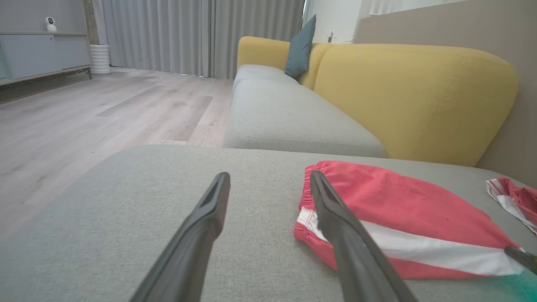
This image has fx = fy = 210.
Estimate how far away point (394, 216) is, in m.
0.249
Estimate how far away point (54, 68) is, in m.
1.810
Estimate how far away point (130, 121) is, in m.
1.435
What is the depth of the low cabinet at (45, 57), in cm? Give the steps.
Physical size: about 37.0 cm
Opposite edges: (45, 32), (45, 75)
Size in pixels = 75 - 32 = 43 px
Depth = focal length * physical size / size in pixels = 210 * 37.0 / 43 = 180.7 cm
